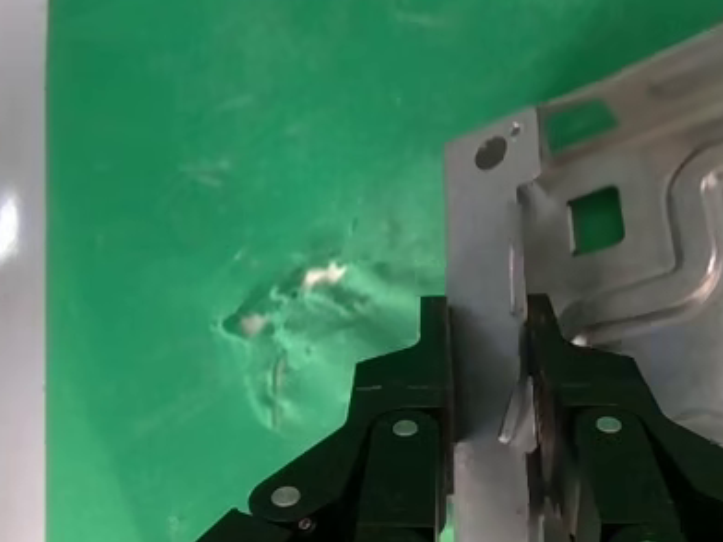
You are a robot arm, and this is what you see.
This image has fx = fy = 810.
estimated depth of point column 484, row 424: 15cm
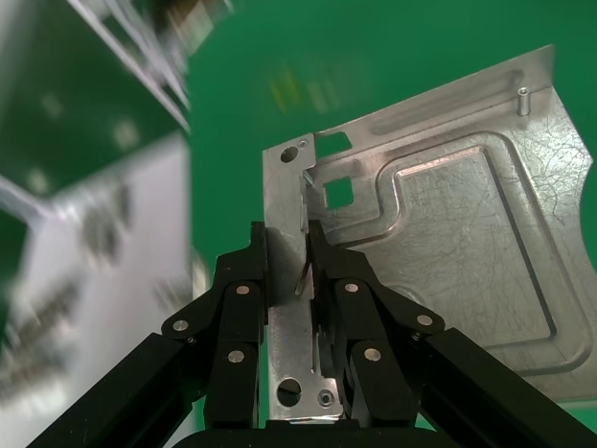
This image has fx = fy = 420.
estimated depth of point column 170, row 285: 56cm
